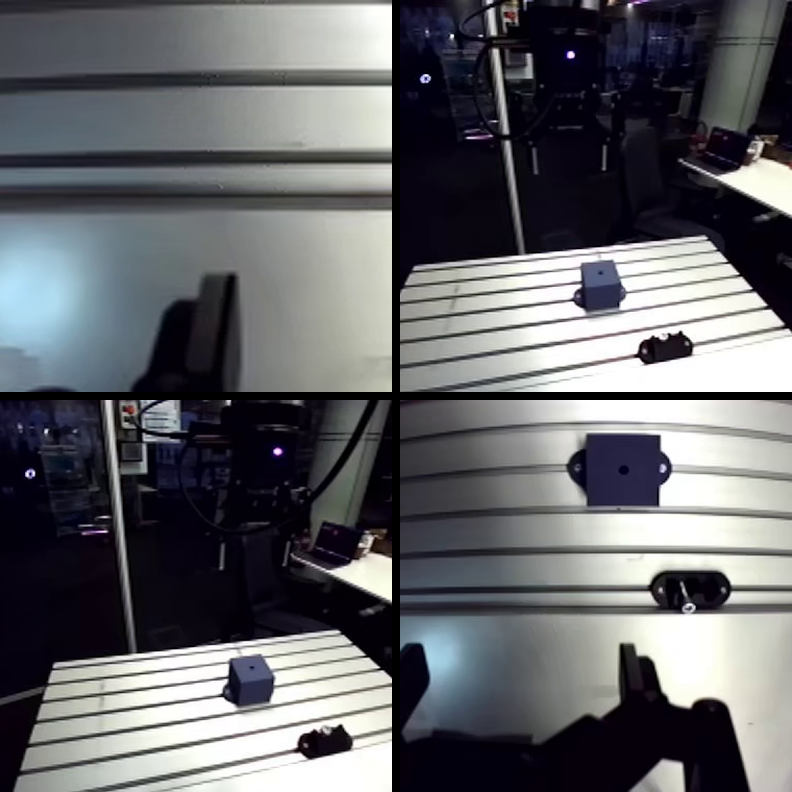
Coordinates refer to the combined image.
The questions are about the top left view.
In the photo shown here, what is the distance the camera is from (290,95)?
0.485 metres

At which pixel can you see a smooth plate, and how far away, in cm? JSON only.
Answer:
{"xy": [313, 298], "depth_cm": 52.4}

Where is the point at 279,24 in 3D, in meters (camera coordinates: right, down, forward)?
(0.048, -0.099, 0.469)

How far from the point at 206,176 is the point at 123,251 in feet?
0.238

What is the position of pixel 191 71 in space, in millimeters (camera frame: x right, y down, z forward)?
(-3, -74, 488)

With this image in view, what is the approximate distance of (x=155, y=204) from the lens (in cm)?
51.6

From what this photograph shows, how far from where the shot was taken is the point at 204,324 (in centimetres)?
14.4

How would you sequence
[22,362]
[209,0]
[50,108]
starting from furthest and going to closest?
[22,362], [50,108], [209,0]

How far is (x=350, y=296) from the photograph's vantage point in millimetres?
521

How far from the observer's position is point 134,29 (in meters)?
0.481

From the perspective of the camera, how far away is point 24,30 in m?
0.488

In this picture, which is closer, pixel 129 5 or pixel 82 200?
pixel 129 5

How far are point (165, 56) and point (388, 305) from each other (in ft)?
0.697

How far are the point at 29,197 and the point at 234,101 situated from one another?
149mm

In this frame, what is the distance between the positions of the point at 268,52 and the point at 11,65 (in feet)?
0.520

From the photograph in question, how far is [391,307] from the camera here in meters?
0.521

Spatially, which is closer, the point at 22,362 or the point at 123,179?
the point at 123,179

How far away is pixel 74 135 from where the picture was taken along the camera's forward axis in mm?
511

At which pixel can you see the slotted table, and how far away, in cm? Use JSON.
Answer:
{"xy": [123, 63], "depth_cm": 48.9}
